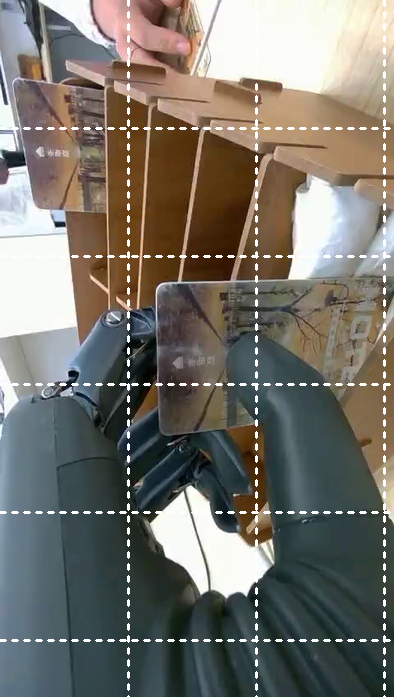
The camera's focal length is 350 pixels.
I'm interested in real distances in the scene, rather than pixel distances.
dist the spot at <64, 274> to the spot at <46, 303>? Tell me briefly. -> roughly 47 millimeters
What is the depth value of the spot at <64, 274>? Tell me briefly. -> 437 millimeters from the camera.
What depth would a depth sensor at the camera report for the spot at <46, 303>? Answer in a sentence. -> It's 412 millimeters away.
